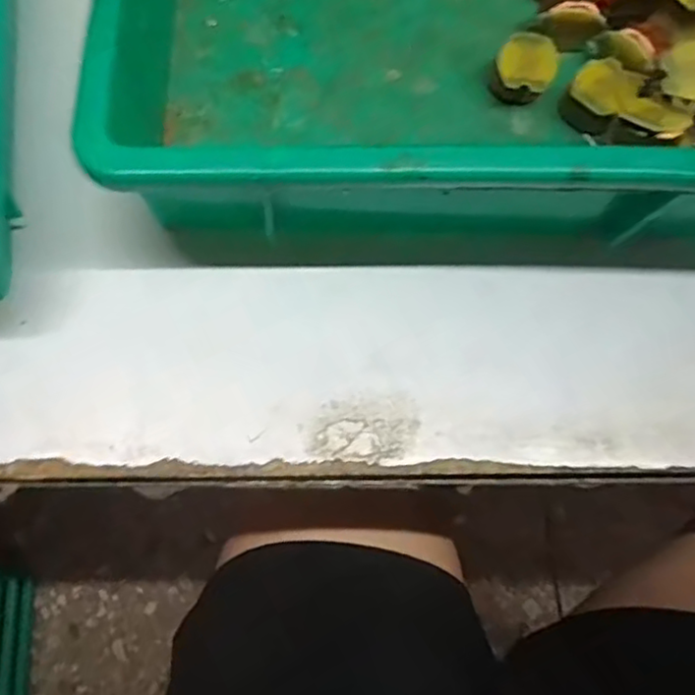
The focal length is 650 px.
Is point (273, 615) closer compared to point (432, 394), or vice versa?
point (432, 394)

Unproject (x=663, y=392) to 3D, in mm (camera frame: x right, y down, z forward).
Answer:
(129, 17, 295)

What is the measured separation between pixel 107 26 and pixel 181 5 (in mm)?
108

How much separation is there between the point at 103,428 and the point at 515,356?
0.178 metres

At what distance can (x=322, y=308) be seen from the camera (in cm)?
28.6

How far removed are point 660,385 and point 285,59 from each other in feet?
0.758

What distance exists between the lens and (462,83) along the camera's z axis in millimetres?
327

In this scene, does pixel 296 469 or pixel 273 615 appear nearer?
pixel 296 469

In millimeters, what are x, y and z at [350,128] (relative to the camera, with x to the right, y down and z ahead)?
(0, -109, 318)

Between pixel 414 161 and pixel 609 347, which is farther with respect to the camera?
pixel 609 347

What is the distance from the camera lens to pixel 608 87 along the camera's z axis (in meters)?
0.304

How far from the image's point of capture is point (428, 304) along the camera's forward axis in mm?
294

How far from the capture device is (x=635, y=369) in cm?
29.9

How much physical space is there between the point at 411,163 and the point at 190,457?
0.477 ft

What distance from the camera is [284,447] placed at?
27.2 centimetres

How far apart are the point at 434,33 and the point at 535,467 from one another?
0.220 meters

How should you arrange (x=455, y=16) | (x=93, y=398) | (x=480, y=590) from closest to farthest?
(x=93, y=398) < (x=455, y=16) < (x=480, y=590)

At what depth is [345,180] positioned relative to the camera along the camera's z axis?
0.226 meters

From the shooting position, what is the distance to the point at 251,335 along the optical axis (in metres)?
0.282

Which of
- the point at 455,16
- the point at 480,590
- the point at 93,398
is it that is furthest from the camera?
the point at 480,590

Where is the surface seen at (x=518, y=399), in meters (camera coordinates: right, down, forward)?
(0.070, 0.020, 0.290)

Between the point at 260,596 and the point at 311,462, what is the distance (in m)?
0.197

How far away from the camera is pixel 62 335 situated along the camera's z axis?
0.276m
